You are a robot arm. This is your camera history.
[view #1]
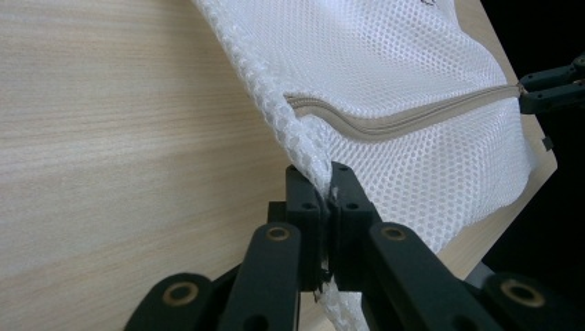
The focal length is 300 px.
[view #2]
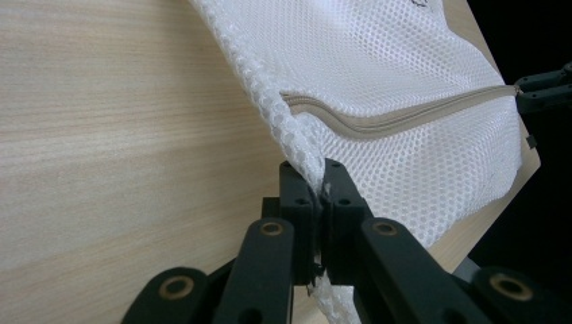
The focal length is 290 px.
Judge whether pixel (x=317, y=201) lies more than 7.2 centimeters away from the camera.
yes

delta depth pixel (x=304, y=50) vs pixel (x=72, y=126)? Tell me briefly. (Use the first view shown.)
Depth difference is 7.9 centimeters.

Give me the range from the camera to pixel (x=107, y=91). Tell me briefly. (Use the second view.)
Approximately 12.4 centimeters.

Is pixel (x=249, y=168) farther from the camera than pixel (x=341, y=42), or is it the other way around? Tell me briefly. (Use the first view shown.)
Pixel (x=341, y=42) is more distant.

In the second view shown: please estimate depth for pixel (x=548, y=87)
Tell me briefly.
I'd say 27.1 centimeters.

